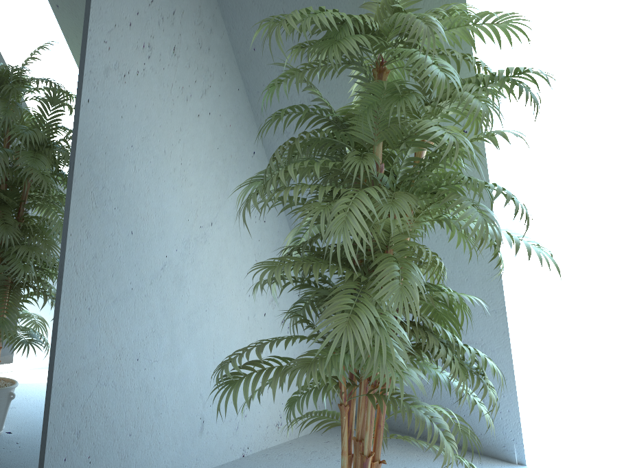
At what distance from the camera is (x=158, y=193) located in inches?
98.5

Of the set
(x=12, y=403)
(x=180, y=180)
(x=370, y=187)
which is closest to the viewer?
(x=370, y=187)

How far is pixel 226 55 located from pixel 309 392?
1664 mm

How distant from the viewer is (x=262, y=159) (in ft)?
10.1

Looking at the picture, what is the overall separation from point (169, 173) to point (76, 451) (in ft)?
3.74

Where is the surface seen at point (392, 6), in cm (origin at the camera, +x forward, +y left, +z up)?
(185, -24, 69)

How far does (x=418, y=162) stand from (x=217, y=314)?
1358mm

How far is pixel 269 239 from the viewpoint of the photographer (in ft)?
10.3

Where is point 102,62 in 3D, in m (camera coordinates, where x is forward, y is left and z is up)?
(2.24, 0.78, 0.63)

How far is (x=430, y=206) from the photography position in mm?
1823

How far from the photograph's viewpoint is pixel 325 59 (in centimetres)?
185

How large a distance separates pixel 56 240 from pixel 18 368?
0.45 metres

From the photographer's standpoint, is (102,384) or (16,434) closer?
(16,434)

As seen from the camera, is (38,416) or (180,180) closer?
(38,416)

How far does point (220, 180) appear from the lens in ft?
9.23

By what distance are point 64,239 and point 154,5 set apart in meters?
1.00

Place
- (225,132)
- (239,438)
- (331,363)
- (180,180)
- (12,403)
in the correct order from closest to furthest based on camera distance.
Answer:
(331,363) < (12,403) < (180,180) < (225,132) < (239,438)

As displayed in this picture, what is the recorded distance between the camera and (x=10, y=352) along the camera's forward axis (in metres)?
2.02

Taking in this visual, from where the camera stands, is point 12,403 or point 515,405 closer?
point 12,403

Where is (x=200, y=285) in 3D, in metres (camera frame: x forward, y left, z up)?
(2.75, 0.50, -0.23)

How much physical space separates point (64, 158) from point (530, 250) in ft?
5.19

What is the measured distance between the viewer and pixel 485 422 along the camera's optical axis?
11.0 feet

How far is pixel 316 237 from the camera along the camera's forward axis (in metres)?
1.85
